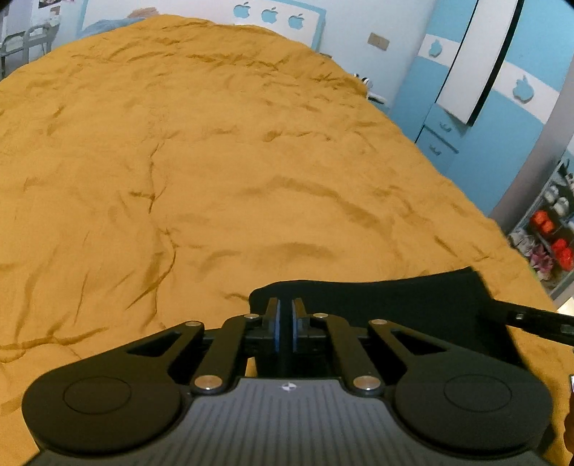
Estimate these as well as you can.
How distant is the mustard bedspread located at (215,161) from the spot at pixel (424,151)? About 172.6cm.
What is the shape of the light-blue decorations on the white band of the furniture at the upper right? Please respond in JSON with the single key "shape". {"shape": "apple"}
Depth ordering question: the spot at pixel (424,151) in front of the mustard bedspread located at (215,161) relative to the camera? No.
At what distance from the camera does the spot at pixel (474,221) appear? About 41.9cm.
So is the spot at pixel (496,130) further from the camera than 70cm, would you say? Yes.
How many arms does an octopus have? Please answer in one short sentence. An octopus has eight arms.
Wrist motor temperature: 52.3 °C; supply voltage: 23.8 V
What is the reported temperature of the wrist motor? It is 52.3 °C.
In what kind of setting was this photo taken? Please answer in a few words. A bedroom
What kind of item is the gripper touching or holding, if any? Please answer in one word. Cloth
